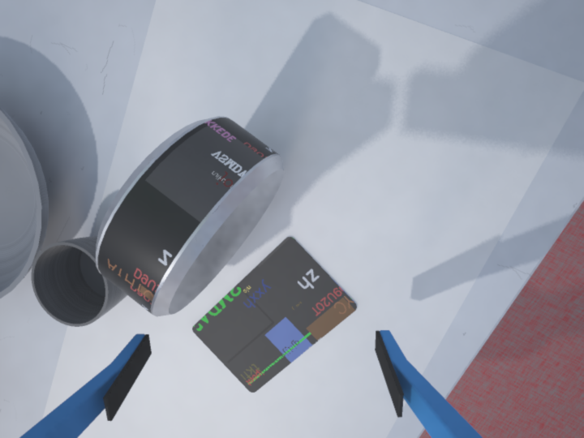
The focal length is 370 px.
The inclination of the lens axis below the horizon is 75°.
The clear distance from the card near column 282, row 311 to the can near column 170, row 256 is 0.6 inches.
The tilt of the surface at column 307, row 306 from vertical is 90°.
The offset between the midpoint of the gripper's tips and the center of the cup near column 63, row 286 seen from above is 4.2 inches.
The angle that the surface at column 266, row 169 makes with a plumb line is 14°.
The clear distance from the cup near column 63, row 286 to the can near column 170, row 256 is 0.9 inches.
